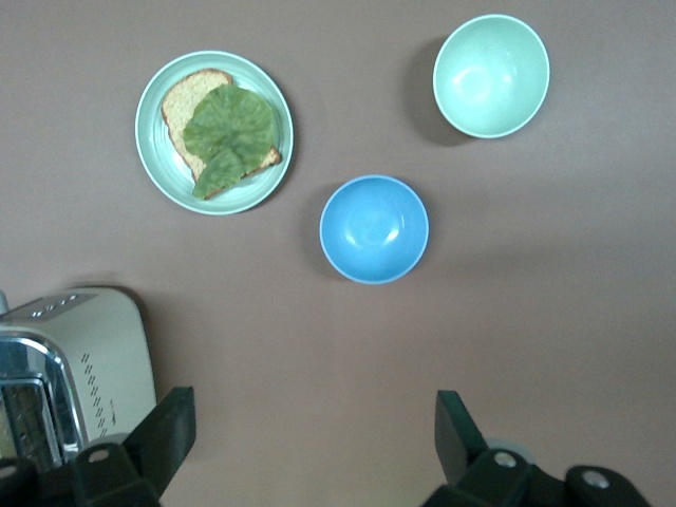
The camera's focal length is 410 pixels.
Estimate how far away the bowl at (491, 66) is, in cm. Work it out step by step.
True size ≈ 13.4 cm
Edges: (450, 35), (531, 116)
Size in pixels = √((531 − 450)² + (116 − 35)²) = 115 px
Depth = focal length × true size ÷ size in pixels = 410 × 13.4 ÷ 115 = 47.8 cm
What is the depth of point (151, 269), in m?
0.571
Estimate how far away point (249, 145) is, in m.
0.505
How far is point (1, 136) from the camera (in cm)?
53.3
